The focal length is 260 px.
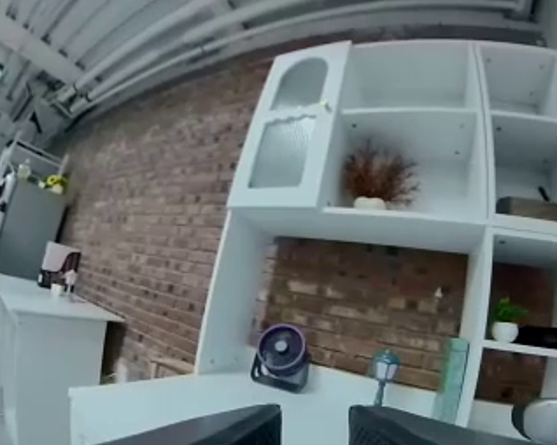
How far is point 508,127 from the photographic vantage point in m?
0.557

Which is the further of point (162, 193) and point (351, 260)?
point (162, 193)

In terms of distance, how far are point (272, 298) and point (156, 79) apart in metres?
2.203

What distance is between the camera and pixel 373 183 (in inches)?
29.63

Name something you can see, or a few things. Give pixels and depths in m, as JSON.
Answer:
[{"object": "cabinet door", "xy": [298, 125], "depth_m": 0.809}]

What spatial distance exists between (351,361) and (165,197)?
4.303 feet

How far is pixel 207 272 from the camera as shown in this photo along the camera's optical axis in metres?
1.181

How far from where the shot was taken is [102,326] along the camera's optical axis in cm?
122.0

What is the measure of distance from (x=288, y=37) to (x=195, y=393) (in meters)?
1.897

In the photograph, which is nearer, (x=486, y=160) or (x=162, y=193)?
(x=486, y=160)

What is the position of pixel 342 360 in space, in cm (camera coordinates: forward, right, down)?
(78.0, 20.8, 45.4)

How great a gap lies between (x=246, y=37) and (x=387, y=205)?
4.863 ft

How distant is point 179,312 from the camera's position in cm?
118.0

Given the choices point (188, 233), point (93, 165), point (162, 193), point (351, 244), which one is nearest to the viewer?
point (351, 244)

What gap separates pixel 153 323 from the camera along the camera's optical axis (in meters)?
1.240

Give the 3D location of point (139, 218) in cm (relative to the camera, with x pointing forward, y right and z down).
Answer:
(157.7, -85.1, -4.8)

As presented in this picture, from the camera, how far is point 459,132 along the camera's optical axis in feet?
2.158

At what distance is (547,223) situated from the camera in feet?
1.364
